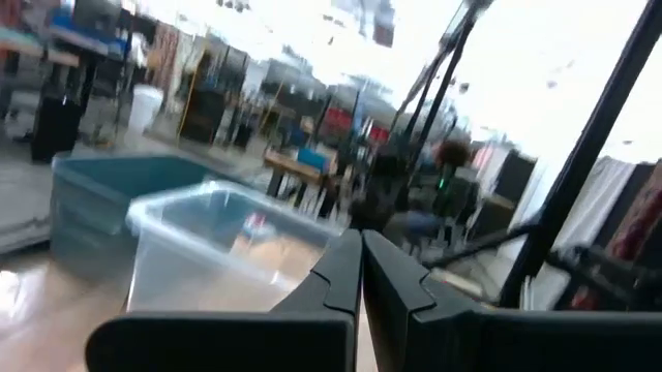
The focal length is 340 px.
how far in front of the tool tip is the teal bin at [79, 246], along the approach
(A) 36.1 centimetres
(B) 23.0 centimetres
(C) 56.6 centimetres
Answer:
B
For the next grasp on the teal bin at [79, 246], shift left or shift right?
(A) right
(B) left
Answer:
B
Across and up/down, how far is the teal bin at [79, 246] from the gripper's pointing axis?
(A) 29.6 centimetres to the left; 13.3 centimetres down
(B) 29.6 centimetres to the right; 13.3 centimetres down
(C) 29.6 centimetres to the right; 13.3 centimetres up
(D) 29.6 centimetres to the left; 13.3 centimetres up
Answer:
A
